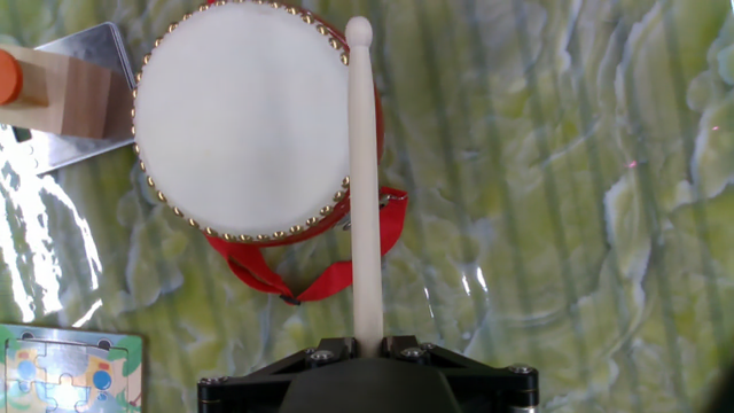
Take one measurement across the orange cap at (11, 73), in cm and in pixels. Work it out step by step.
Actual size: about 3.2 cm
Edges: (11, 55), (11, 102)
Size in the image = 102 - 55 = 47 px
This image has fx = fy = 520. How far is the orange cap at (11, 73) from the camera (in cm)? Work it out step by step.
Depth = focal length * actual size / size in the image = 520 * 3.2 / 47 = 35.4 cm
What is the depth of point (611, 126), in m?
0.447
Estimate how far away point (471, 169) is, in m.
0.458
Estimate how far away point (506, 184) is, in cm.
45.7
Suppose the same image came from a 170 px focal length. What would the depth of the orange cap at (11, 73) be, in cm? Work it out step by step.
Depth = focal length * actual size / size in the image = 170 * 3.2 / 47 = 11.6 cm
